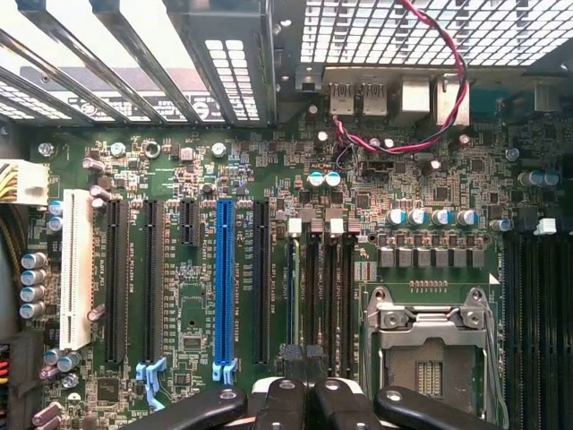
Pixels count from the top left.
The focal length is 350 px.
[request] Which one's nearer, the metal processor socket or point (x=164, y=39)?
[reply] point (x=164, y=39)
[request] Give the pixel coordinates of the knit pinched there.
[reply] not in frame
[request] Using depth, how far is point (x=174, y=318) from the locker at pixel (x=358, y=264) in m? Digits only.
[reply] not in frame
